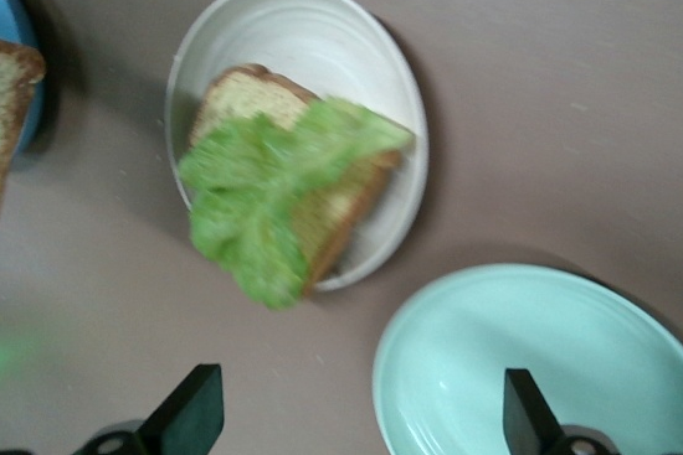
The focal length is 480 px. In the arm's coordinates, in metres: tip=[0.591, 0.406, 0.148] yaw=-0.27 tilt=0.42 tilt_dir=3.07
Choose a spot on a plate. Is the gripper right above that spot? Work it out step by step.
Plate: at (612, 375)
Where the gripper would land: (475, 256)
Offset right in the picture: about 0.083 m
Offset up in the picture: about -0.060 m
Picture right, in the arm's axes = (cos(yaw), sin(yaw)) = (cos(-0.27), sin(-0.27)) = (0.964, -0.267)
Picture up, in the arm's axes = (-sin(yaw), cos(yaw)) = (0.267, 0.964)
Move = offset right * picture right + offset up * picture up = 0.083 * (0.964, -0.267) + (-0.060) * (0.267, 0.964) = (0.064, -0.080) m
Target = tip + move = (0.591, 0.406) + (0.064, -0.080) = (0.655, 0.326) m
Length of the move = sqrt(0.064^2 + (-0.080)^2) = 0.102 m
Lined up (within 0.02 m)? 0.102 >= 0.02, so no
